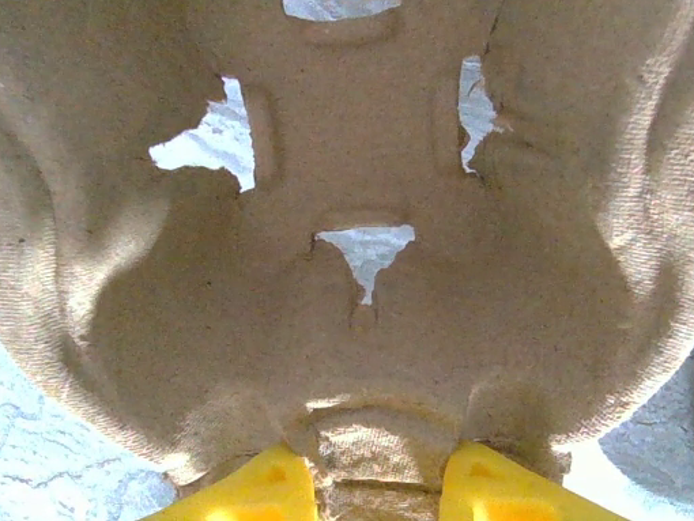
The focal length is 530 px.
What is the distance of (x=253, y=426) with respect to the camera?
93 millimetres

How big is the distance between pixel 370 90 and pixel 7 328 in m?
0.071

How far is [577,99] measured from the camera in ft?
0.252

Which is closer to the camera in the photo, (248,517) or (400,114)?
(248,517)

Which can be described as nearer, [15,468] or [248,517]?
[248,517]

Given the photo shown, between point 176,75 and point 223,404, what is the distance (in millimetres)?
57

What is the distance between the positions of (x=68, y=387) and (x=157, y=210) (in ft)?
0.100

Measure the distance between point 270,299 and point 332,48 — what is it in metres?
0.049

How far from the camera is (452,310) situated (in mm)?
98

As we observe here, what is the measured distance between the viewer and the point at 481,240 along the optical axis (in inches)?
4.03

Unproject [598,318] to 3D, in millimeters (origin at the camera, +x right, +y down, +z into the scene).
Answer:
(41, 9, 84)

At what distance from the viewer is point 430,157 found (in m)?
0.104

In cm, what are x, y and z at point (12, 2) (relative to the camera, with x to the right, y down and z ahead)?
(-4.0, -3.1, 6.7)

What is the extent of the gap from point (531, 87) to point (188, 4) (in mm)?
58

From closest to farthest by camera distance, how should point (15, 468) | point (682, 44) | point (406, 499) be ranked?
point (682, 44)
point (406, 499)
point (15, 468)

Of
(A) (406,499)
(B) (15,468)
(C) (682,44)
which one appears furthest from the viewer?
(B) (15,468)

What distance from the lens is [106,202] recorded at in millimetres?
81

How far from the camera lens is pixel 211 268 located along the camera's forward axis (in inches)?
4.00

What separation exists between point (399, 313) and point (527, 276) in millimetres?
24

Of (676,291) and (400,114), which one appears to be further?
(400,114)

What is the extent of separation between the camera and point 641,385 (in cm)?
7.9

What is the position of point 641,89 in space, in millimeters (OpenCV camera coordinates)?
(38, -22, 67)

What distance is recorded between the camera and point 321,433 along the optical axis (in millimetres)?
86
